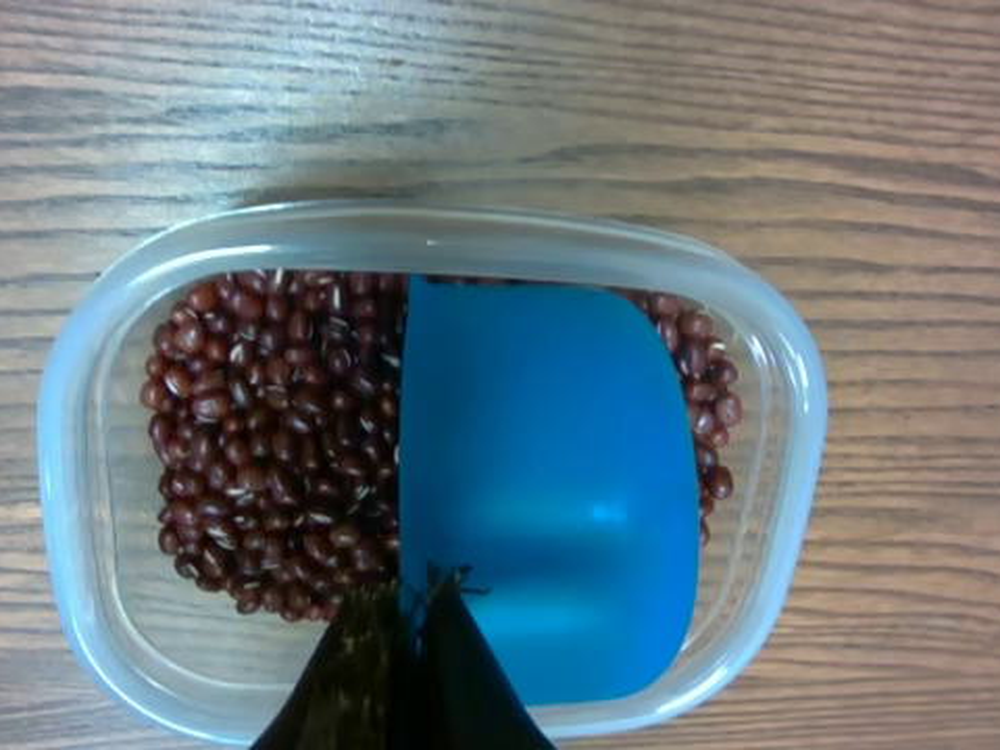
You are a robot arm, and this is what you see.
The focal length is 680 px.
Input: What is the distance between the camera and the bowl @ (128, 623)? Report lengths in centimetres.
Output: 14 cm
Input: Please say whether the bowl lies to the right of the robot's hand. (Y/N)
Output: N
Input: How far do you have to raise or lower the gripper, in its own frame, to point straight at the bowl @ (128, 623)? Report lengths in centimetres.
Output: 4 cm down
